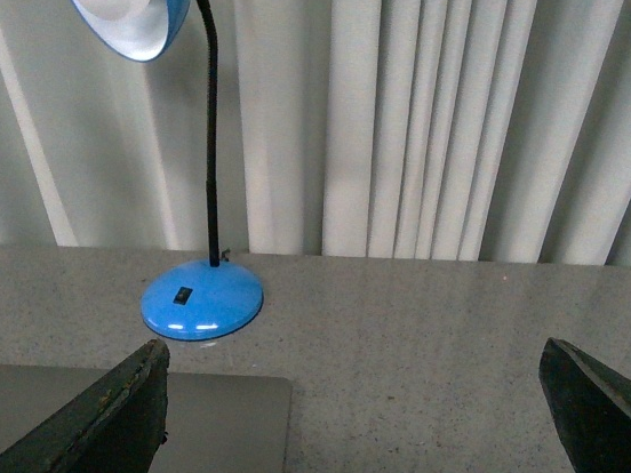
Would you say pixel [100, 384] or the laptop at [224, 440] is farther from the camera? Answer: Farther: the laptop at [224, 440]
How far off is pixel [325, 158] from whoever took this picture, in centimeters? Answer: I'd estimate 58.1 centimeters.
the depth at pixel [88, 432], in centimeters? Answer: The depth is 6.7 centimeters.
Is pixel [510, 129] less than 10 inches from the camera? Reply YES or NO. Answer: NO
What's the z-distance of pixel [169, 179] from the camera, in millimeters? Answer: I'd estimate 583 millimeters.
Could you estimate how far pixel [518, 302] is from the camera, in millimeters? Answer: Maybe 546 millimeters.
